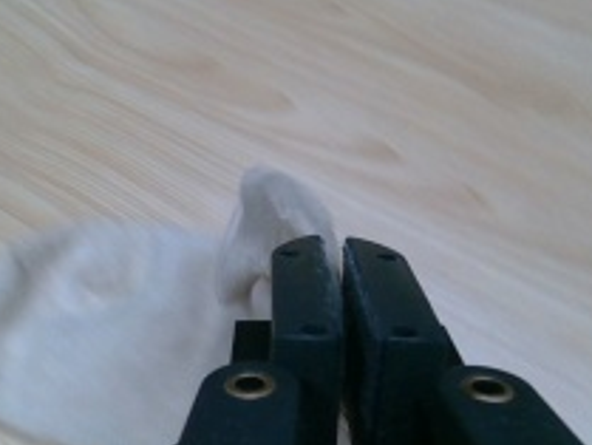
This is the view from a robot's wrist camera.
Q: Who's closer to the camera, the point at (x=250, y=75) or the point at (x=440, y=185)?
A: the point at (x=440, y=185)
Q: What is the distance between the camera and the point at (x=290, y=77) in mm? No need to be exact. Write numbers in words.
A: two hundred sixty-four millimetres
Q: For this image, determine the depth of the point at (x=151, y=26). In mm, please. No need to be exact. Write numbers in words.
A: two hundred eighty-eight millimetres
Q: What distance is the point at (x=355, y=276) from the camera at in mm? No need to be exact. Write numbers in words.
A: ninety-six millimetres
